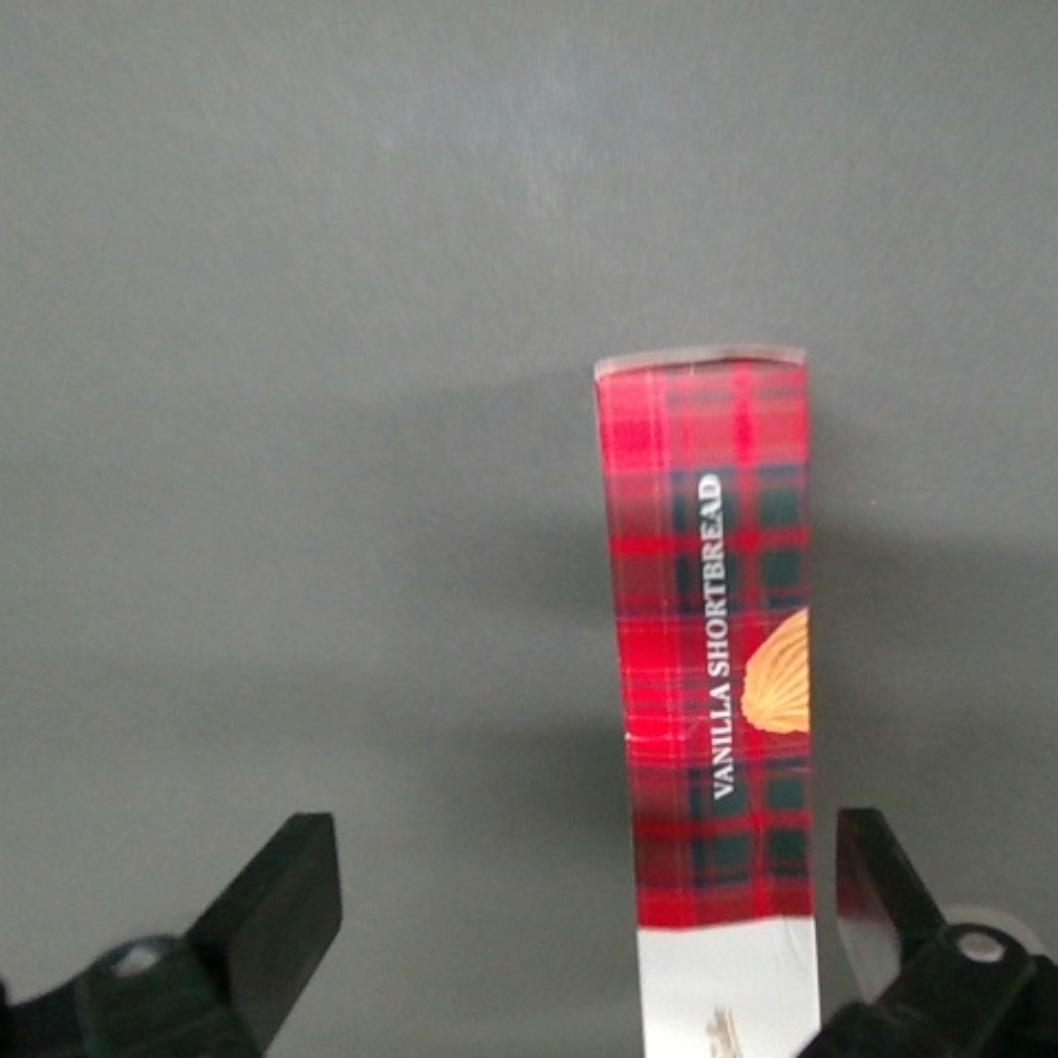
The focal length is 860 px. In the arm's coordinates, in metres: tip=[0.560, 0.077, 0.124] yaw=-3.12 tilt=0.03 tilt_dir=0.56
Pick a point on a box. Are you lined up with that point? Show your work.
Box: pixel (704, 428)
Spot straight below the gripper: (614, 630)
Error right in the image ≈ 0.025 m
Error up in the image ≈ 0.072 m
Image right, in the arm's axes = (cos(yaw), sin(yaw)) = (cos(-3.12), sin(-3.12)) = (-1.000, -0.022)
Image up, in the arm's axes = (-sin(yaw), cos(yaw)) = (0.022, -1.000)
Move = error right × image right + error up × image up = 0.025 × (-1.000, -0.022) + 0.072 × (0.022, -1.000) = (-0.023, -0.073) m
Target = tip + move = (0.560, 0.077) + (-0.023, -0.073) = (0.537, 0.004) m
Length of the move = √((-0.023)² + (-0.073)²) = 0.077 m
Lined up (within 0.02 m)? 0.077 ≥ 0.02, so no
